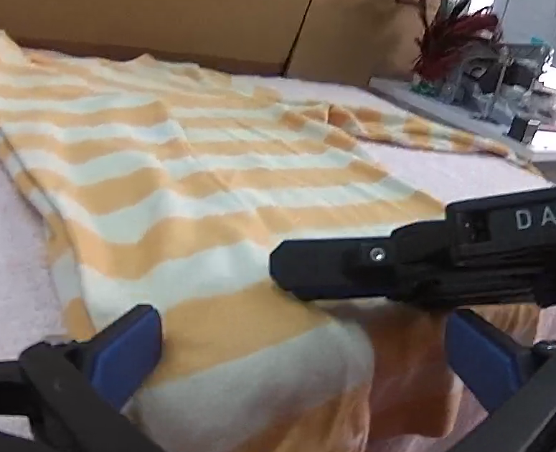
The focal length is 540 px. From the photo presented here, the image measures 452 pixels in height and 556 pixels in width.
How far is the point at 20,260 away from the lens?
0.199 metres

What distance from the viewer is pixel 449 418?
251mm

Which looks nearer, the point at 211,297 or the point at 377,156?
the point at 211,297

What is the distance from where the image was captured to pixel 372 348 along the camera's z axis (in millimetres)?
200

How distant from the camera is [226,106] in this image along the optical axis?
1.452 ft

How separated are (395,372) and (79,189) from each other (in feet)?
0.525

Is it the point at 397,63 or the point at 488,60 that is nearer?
the point at 488,60

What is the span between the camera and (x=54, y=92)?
1.153ft

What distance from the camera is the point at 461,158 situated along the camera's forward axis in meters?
0.507

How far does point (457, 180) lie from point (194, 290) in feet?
1.017

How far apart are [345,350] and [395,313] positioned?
0.104 feet

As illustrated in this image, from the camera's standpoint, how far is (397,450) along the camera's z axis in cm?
24.5

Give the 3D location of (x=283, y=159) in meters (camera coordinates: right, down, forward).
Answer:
(0.004, -0.044, 0.359)

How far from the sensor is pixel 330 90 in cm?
64.7

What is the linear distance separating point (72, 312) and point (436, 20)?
30.02 inches

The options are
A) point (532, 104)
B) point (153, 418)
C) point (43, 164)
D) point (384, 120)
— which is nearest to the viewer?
point (153, 418)

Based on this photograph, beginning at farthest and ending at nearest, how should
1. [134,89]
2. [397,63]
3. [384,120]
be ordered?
[397,63], [384,120], [134,89]

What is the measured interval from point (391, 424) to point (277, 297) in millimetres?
88

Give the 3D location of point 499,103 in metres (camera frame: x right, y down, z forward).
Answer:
(0.329, -0.179, 0.737)

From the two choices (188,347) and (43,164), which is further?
(43,164)

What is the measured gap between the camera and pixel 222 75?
0.542 metres

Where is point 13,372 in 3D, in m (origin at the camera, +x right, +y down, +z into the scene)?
(-0.052, 0.029, 0.094)

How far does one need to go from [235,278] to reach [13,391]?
11.5 centimetres
